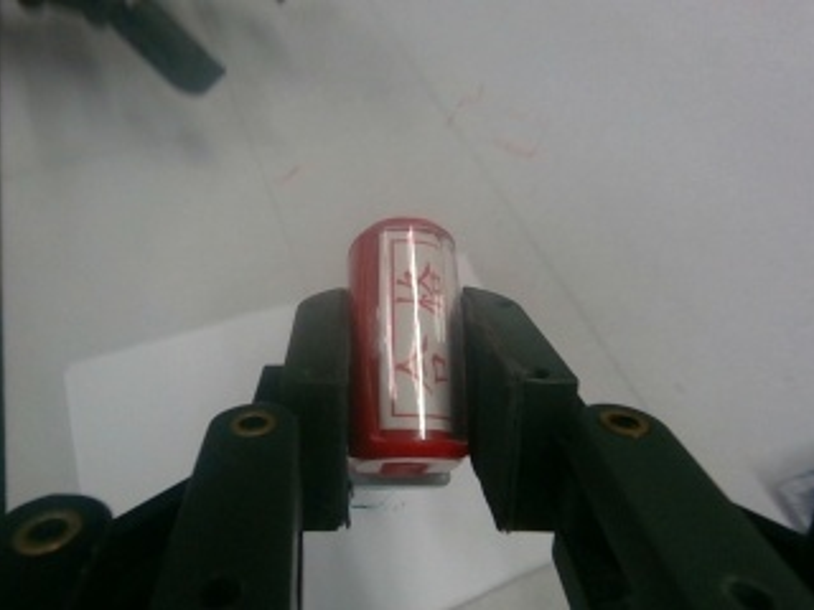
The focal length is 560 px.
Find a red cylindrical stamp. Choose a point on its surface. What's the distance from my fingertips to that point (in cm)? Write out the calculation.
Where the fingertips would meet: at (398, 336), depth ≈ 11.2 cm
Red cylindrical stamp: at (405, 438), depth ≈ 8.5 cm
Ahead = object depth − fingertip depth = 8.5 − 11.2 = -2.7 cm
Right of the fingertips ≈ -0.1 cm
Down from the fingertips ≈ 1.4 cm
Total distance = √(ahead² + right² + down²) = √((-2.7)² + (-0.1)² + 1.4²) = 3.0 cm
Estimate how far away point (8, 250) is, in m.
0.21
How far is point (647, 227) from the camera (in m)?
0.22
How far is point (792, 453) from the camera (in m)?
0.17
